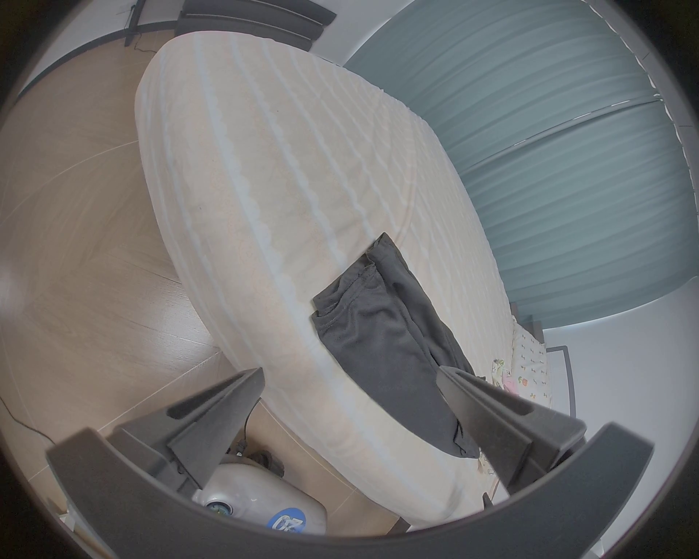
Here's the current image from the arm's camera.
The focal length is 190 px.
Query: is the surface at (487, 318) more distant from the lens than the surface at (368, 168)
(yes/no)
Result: yes
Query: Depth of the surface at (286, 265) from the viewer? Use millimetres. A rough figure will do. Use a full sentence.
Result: From the lens, the surface at (286, 265) is about 178 mm away.
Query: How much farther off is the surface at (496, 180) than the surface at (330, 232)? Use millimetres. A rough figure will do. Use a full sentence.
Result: With the surface at (330, 232) set to zero depth, the surface at (496, 180) sits at 914 mm.
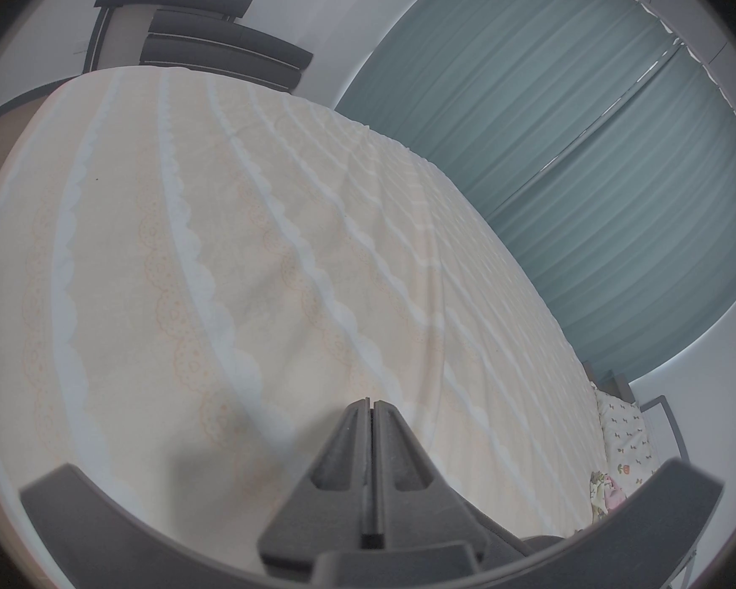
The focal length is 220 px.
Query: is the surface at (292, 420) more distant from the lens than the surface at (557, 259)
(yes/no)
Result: no
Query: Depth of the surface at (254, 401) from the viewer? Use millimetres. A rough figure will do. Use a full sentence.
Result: From the lens, the surface at (254, 401) is about 91 mm away.
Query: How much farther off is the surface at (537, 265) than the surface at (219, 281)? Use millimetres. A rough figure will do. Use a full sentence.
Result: With the surface at (219, 281) set to zero depth, the surface at (537, 265) sits at 1077 mm.
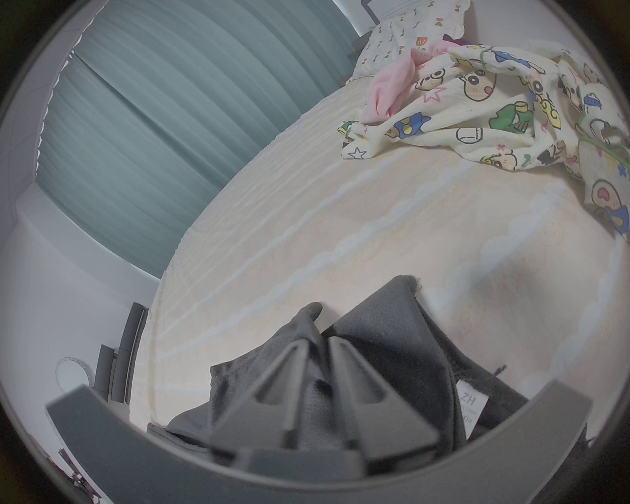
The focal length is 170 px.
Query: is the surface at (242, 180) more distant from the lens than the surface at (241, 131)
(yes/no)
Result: no
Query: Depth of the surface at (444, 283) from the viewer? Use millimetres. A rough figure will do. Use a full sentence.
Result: From the lens, the surface at (444, 283) is about 88 mm away.
